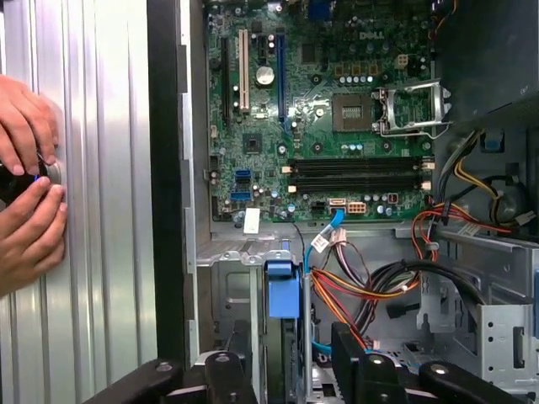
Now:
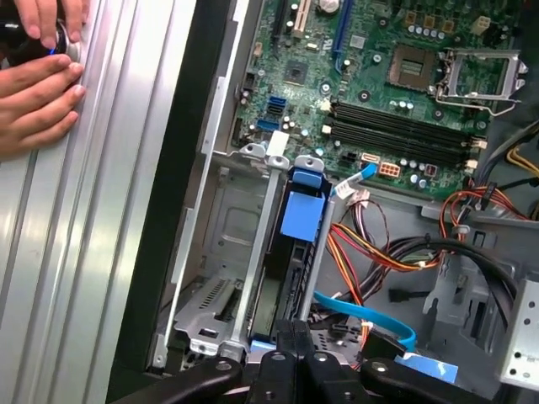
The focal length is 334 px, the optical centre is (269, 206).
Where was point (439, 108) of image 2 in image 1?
[386, 140]
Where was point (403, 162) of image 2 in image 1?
[367, 198]
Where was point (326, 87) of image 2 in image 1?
[282, 148]
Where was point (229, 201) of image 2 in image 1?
[225, 269]
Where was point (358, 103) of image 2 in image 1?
[314, 155]
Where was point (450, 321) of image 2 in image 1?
[442, 331]
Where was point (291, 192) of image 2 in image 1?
[269, 282]
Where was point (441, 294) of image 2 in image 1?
[429, 308]
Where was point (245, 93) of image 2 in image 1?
[213, 174]
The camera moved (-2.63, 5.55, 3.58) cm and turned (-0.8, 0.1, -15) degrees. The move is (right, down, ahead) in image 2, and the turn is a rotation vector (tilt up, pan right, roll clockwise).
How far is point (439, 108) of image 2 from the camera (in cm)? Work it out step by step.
Match in image 1: (386, 140)
Lens distortion: small
Corrected for the turn = (386, 140) rotated by (0.8, -0.1, 15) degrees = (399, 168)
Parallax in y = 168 - 108 = 60 px
Pixels from centre = 168 - 206 = -38 px
Depth = (focal length * move down - pixels from centre * move ahead) / parallax = (334 * 5.55 - (-38) * 3.58) / 60 = (1853.7 - (-136.04)) / 60 = 1989.74 / 60 = 33.2 cm
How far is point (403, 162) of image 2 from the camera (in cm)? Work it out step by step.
Match in image 1: (367, 198)
Lens distortion: small
Corrected for the turn = (367, 198) rotated by (0.8, -0.1, 15) degrees = (366, 219)
Parallax in y = 219 - 162 = 57 px
Pixels from centre = 219 - 206 = 13 px
Depth = (focal length * move down - pixels from centre * move ahead) / parallax = (334 * 5.55 - 13 * 3.58) / 57 = (1853.7 - 46.54) / 57 = 1807.16 / 57 = 31.7 cm
